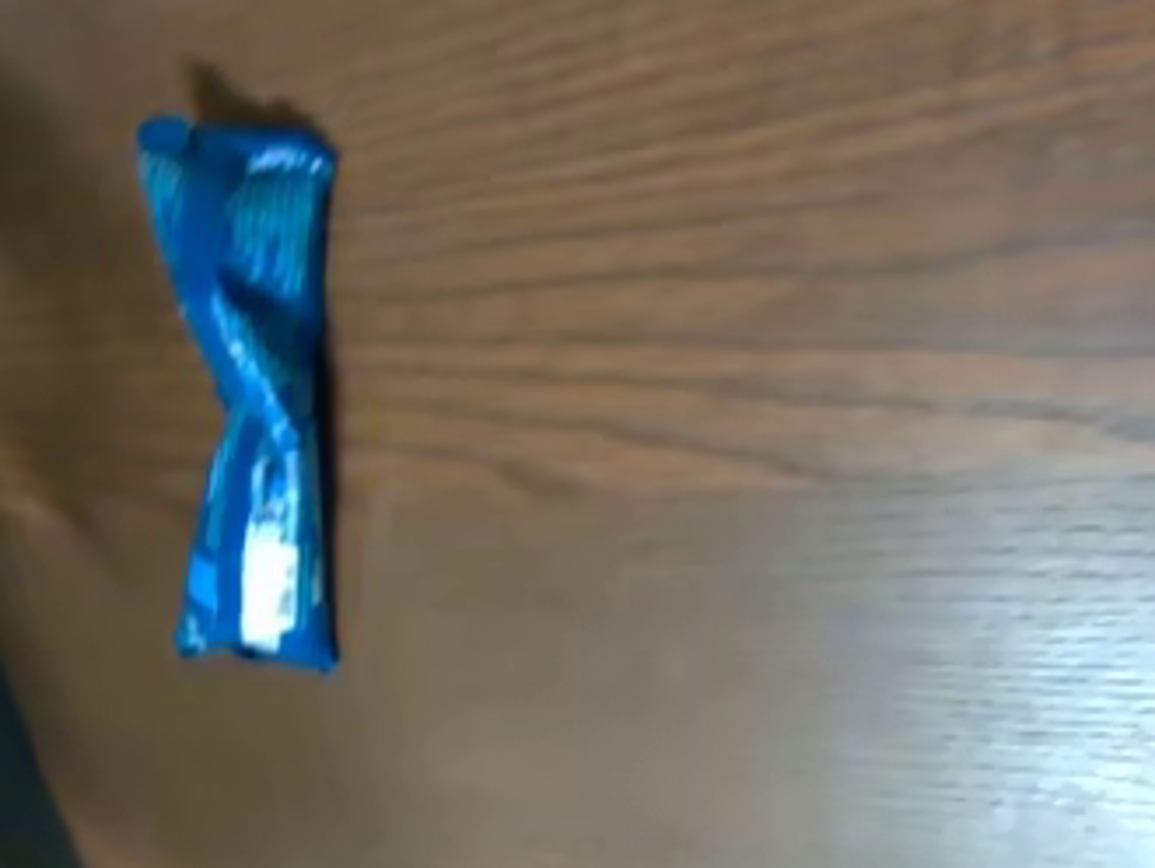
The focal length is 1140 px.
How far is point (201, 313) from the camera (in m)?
0.338
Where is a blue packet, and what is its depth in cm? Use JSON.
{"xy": [236, 183], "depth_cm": 33.2}
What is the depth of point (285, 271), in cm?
33.9
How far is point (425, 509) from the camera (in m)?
0.372
